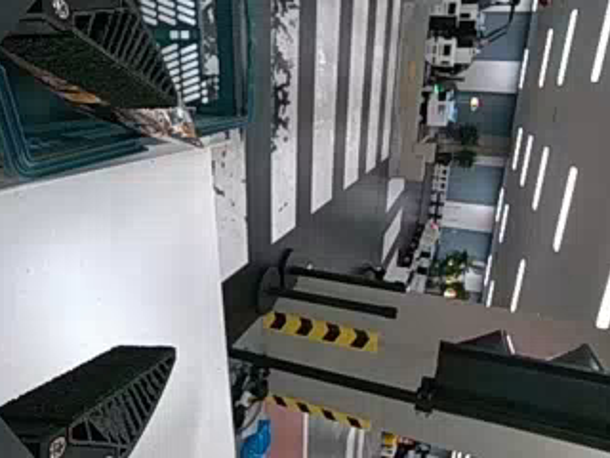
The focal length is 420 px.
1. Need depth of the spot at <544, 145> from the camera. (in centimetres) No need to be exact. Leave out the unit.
789
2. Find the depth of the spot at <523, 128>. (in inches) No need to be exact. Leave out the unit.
435
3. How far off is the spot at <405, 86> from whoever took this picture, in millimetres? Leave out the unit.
6717
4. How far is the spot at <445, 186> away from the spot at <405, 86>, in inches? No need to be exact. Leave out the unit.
331
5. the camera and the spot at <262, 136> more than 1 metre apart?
Yes.
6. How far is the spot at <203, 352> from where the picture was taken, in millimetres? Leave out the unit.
774
